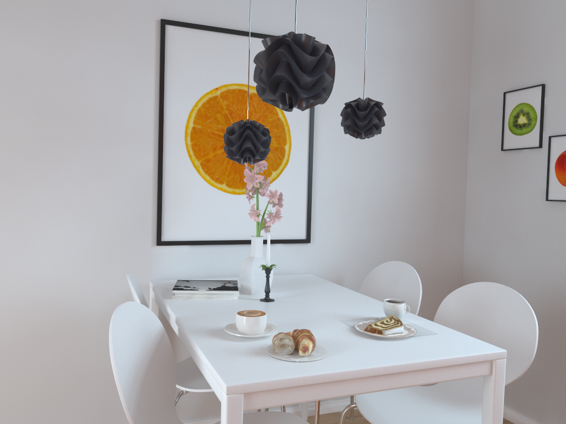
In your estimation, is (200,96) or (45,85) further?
(200,96)

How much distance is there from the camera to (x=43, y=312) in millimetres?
2147

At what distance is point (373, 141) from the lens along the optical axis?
272 cm

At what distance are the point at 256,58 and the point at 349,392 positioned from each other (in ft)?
3.87

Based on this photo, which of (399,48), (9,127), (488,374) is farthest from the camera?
(399,48)

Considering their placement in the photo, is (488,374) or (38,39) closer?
(488,374)

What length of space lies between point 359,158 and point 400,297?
79 cm

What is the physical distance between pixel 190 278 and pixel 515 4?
7.40 ft

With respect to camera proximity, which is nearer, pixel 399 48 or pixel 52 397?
pixel 52 397

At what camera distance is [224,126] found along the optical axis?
2.40m

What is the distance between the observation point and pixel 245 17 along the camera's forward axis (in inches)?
95.3

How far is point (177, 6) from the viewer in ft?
7.54

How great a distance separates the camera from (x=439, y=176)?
2891mm

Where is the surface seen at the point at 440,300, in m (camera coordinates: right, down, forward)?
(1.03, 0.56, 2.93)

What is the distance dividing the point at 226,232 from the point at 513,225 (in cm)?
155

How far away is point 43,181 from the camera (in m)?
2.13

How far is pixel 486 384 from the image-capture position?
141 cm

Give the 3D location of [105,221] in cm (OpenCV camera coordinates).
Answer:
(-74, 7, 223)

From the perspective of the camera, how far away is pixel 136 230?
2.28m

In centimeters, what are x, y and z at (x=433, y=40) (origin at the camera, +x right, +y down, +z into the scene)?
(95, -96, 283)

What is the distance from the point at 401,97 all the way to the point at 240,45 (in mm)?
974

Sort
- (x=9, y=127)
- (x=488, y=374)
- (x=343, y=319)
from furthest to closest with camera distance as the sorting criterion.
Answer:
(x=9, y=127) > (x=343, y=319) > (x=488, y=374)

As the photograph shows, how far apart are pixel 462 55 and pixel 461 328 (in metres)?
1.73
